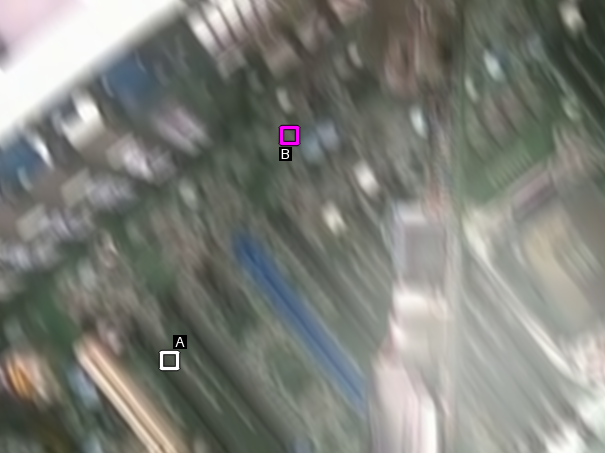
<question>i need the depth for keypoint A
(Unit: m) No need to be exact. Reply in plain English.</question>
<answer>I'd say 0.38 m.</answer>
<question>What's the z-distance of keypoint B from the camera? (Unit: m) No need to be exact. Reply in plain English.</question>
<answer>Its depth is about 0.38 m.</answer>
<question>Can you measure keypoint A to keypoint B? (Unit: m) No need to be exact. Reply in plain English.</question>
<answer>They're about 0.11 m apart.</answer>
